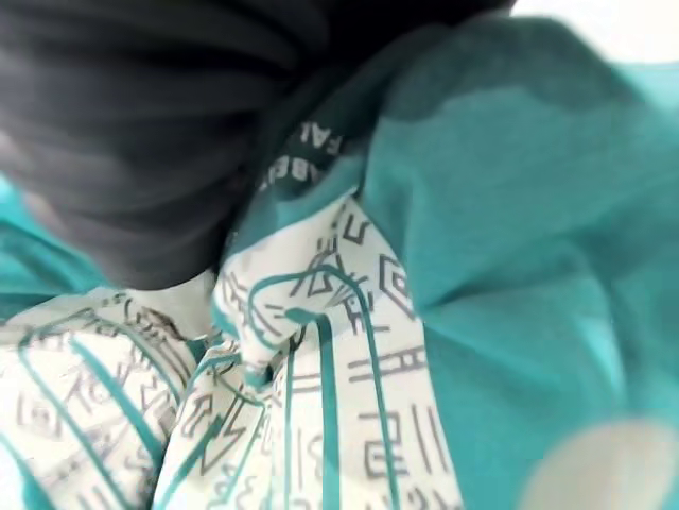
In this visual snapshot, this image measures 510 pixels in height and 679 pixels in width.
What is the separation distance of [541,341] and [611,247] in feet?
0.07

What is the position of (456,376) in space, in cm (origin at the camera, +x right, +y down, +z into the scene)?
(2.5, 2.0, 6.3)

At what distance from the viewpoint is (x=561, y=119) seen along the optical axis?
0.06 metres

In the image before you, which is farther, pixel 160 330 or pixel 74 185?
pixel 160 330

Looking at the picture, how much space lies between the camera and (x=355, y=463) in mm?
61

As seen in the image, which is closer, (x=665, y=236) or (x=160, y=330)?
(x=665, y=236)

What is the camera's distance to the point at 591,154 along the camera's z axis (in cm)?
6.2

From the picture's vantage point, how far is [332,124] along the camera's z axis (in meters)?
0.07

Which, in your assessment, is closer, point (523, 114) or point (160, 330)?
point (523, 114)

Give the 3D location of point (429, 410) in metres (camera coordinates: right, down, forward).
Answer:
(0.020, 0.026, 0.062)

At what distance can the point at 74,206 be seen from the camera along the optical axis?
68mm

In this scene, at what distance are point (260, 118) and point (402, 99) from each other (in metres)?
0.03

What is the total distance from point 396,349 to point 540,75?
0.06m

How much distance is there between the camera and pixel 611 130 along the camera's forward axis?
6.1cm

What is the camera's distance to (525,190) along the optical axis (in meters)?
0.07

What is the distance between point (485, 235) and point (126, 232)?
0.08 m

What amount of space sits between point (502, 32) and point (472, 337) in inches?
2.38

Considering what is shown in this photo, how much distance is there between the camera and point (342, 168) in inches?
2.89

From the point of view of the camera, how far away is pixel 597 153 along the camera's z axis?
62 millimetres

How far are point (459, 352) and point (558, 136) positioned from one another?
45 mm

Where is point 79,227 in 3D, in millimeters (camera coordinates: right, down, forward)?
(-54, -10, 75)
